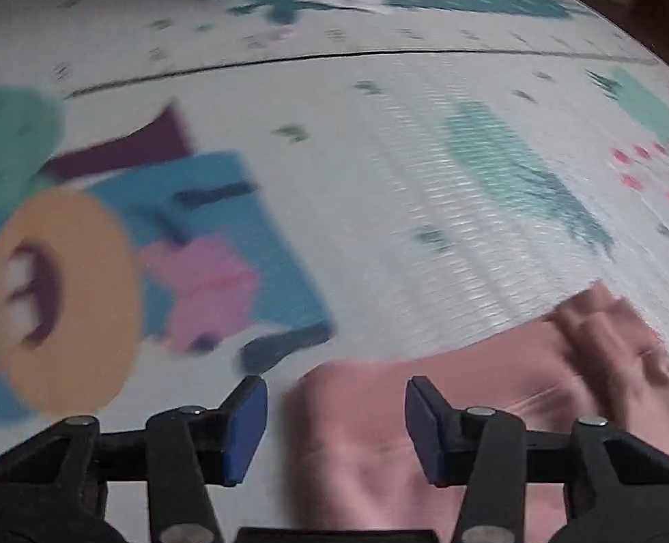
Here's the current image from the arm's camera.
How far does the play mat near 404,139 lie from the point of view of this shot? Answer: Around 16.6 in
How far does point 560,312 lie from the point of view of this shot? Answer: Around 12.2 in
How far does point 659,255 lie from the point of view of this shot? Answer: Around 15.5 in
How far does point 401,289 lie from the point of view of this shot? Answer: Around 12.5 in
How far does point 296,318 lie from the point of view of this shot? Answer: Around 11.4 in
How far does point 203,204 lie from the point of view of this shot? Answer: Around 13.2 in
